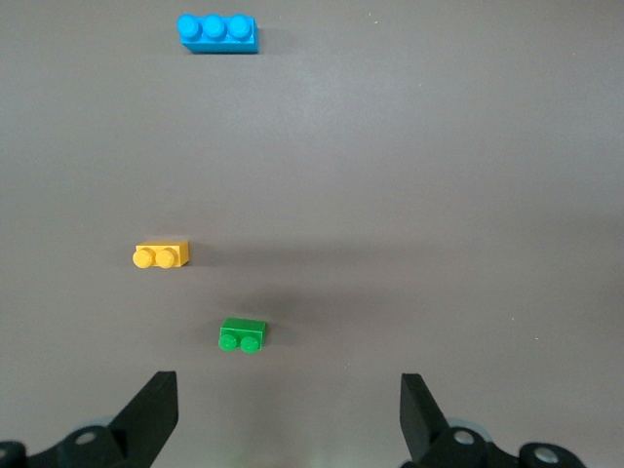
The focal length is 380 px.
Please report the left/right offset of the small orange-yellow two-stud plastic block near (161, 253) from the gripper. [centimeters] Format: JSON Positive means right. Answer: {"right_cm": -20}
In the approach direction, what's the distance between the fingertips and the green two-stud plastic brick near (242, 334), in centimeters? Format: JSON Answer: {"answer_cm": 38}
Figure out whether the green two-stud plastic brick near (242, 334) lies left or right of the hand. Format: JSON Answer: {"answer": "left"}
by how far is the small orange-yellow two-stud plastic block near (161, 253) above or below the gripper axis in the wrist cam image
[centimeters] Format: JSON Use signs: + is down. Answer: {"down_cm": -1}
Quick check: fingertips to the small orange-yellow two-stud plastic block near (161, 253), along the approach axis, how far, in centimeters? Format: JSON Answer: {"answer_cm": 36}
